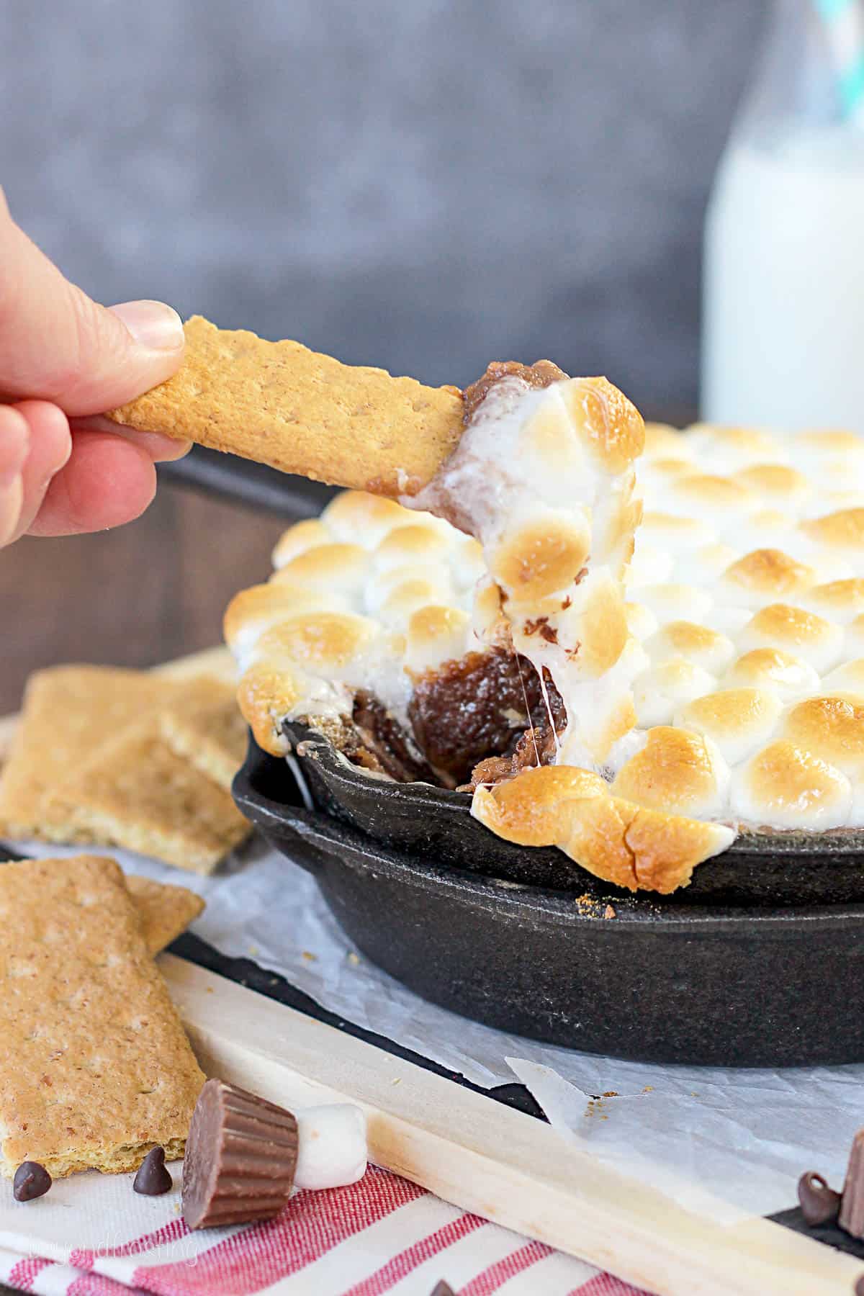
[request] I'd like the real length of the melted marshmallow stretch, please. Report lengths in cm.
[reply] 8.0 centimeters
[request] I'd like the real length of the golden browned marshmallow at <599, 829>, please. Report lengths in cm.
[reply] 5.0 centimeters
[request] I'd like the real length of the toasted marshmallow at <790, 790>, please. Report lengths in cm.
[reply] 2.4 centimeters
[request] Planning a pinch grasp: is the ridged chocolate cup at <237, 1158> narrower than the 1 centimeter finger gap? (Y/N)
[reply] N
